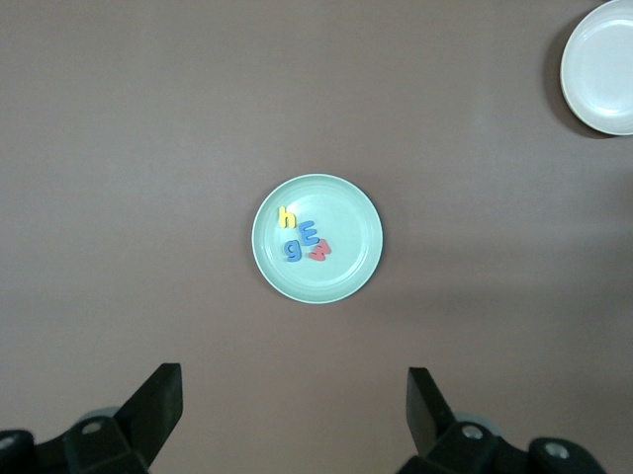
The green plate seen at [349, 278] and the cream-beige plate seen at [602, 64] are 20.1 in apart.
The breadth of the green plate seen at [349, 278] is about 7.9 in.
